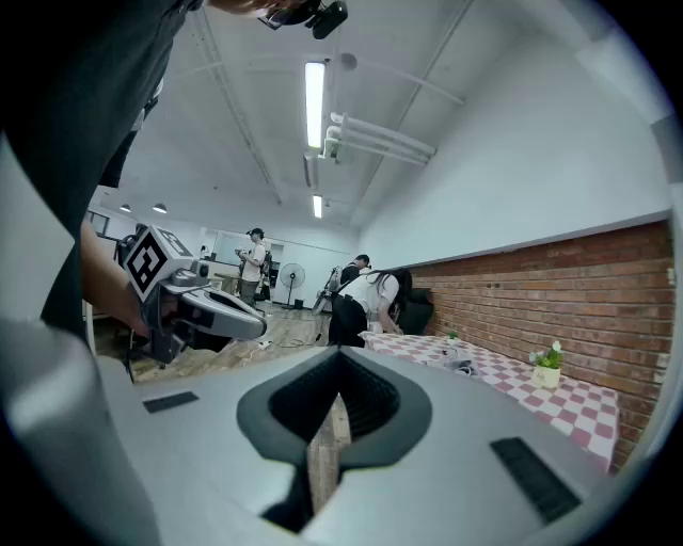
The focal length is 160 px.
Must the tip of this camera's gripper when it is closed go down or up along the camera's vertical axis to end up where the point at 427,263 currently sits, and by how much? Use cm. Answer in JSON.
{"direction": "up", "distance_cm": 10.8}

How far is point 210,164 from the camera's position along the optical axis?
291.2 centimetres

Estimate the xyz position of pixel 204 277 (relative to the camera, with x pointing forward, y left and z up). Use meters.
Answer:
(0.191, 0.200, -0.013)

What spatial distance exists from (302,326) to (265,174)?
3.63 m

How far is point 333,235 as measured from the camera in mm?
5249

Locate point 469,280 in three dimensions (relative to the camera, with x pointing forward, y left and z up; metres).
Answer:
(1.135, -1.050, -0.099)

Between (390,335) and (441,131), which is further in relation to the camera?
(441,131)

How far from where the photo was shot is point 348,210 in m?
4.55

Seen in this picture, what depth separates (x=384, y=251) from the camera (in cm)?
289.3

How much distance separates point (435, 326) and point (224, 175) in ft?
18.04

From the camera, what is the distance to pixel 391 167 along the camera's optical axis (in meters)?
2.49

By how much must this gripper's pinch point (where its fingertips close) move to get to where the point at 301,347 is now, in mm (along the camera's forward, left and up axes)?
(2140, 612, -1125)

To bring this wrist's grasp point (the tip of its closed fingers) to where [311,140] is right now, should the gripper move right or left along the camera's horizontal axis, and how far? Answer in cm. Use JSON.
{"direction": "left", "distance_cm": 42.9}

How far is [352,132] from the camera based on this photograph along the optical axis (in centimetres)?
159.9

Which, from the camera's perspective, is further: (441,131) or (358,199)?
(358,199)

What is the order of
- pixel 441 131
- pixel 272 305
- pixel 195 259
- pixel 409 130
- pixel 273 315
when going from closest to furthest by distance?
pixel 195 259 → pixel 441 131 → pixel 409 130 → pixel 273 315 → pixel 272 305

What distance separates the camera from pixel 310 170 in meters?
2.40

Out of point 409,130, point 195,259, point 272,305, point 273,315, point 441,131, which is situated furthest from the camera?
point 272,305

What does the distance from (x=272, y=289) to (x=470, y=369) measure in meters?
5.33

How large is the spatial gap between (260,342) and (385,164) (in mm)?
3479

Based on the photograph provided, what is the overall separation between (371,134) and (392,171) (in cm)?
105.3

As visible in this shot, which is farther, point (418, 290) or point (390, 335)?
point (418, 290)

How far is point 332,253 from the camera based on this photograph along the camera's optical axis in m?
5.20

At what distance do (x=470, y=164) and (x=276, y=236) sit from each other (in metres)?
5.09

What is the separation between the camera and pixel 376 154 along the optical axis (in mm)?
2357

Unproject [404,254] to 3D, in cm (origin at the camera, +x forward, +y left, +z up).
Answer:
(211.6, -85.4, 20.2)

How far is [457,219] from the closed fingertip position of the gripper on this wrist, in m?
1.56
